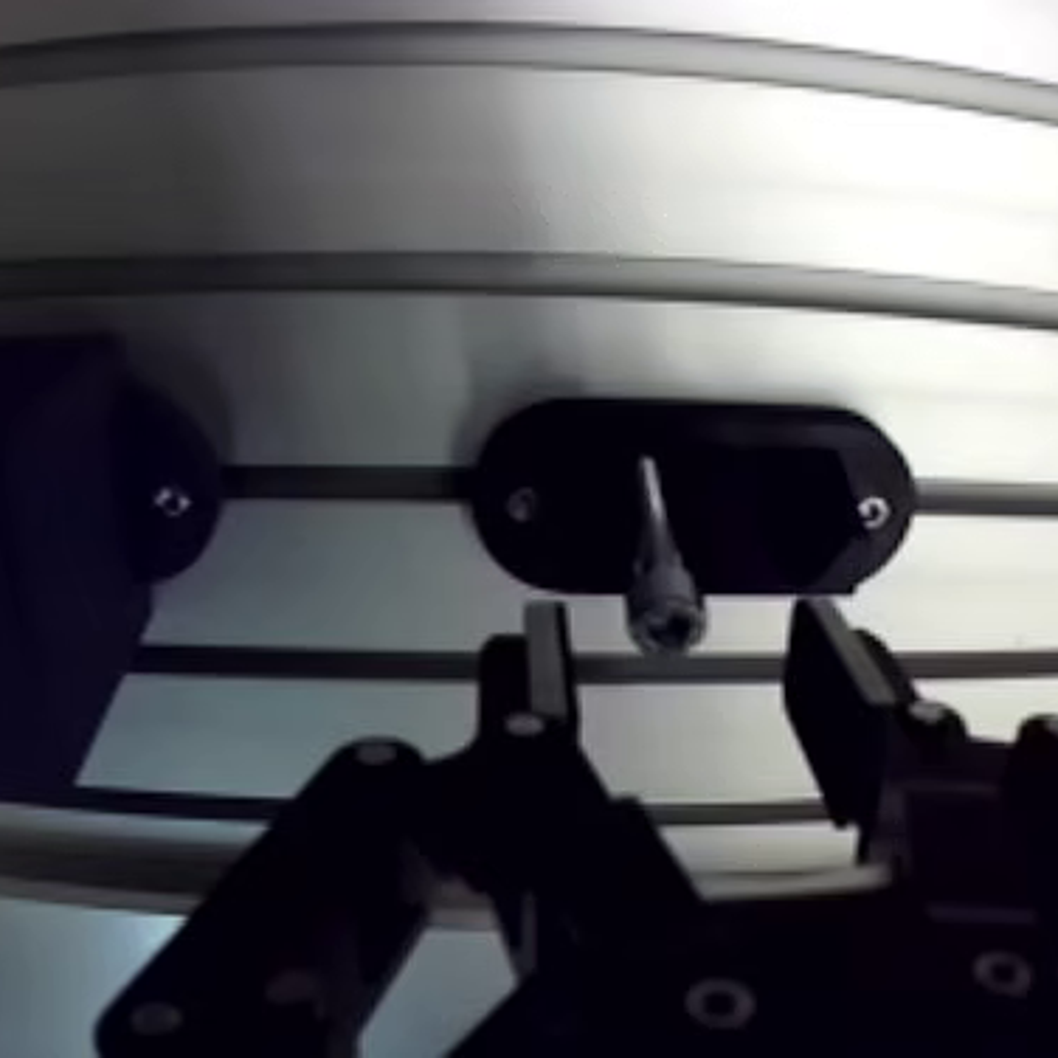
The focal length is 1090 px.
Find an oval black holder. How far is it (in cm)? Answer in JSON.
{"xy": [783, 479], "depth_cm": 23.7}
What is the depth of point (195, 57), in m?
0.210
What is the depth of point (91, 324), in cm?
23.2
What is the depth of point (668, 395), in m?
0.241
